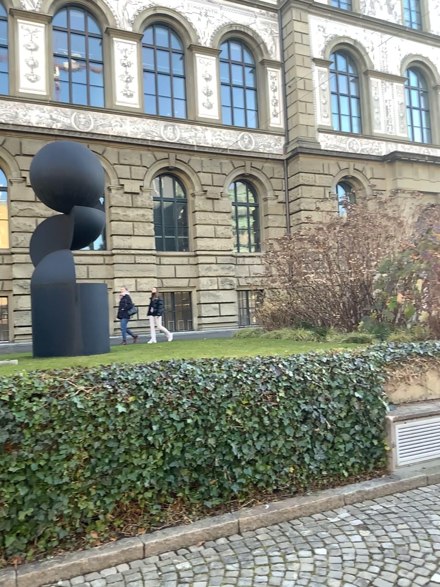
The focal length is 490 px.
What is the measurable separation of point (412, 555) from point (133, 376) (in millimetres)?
2310

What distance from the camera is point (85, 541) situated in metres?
3.43

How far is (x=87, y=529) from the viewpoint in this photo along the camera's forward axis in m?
3.47

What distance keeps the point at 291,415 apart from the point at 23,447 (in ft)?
7.23

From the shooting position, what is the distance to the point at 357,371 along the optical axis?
4.69 metres

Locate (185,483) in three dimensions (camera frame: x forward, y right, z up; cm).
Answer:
(380, -26, -153)

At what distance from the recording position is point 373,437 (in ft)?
15.2

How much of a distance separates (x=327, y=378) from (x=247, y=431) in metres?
0.99

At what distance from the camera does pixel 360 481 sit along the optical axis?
4367 mm

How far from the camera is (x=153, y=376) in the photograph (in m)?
3.94

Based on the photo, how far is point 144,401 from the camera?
377 centimetres

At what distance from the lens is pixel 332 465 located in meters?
4.38

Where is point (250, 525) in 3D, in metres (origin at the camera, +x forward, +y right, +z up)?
(3.63, 0.23, -1.77)

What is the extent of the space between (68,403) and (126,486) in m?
0.75

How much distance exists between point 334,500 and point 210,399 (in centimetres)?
133

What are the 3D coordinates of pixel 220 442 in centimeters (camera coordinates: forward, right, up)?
(395, 1, -126)

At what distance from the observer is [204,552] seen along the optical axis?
330cm
